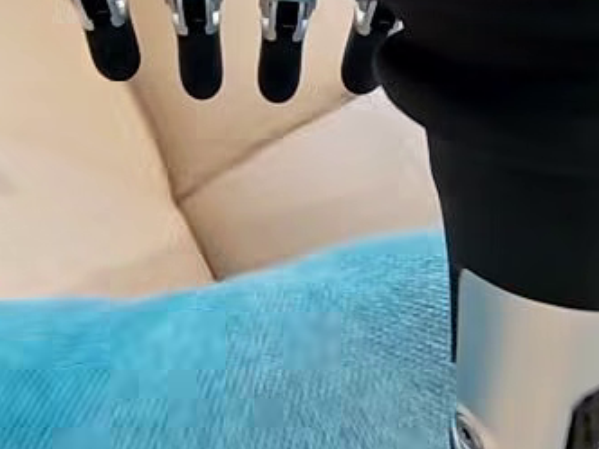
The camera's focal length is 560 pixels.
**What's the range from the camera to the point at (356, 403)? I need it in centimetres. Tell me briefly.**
The estimated depth of the point at (356, 403) from the camera is 15.2 centimetres.

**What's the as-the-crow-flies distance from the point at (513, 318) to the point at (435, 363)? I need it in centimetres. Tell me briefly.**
distance from the point at (513, 318) to the point at (435, 363) is roughly 9.6 centimetres

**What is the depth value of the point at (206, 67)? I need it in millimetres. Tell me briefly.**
The z-distance from the camera to the point at (206, 67) is 182 millimetres.

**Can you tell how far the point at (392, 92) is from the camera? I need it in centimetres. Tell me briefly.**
The depth of the point at (392, 92) is 6.4 centimetres.

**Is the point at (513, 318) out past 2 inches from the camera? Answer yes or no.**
Yes

